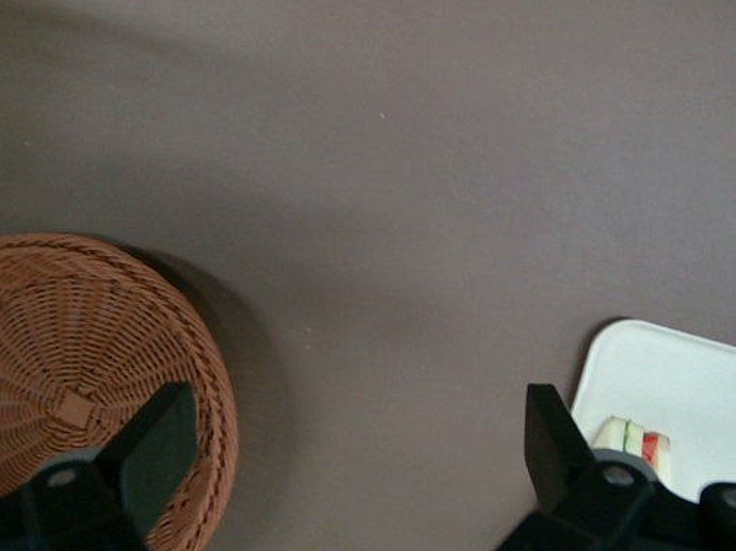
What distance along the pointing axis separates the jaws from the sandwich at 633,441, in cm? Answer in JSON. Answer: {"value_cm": 24.8}
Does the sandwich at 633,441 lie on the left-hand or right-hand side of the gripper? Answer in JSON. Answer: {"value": "right"}
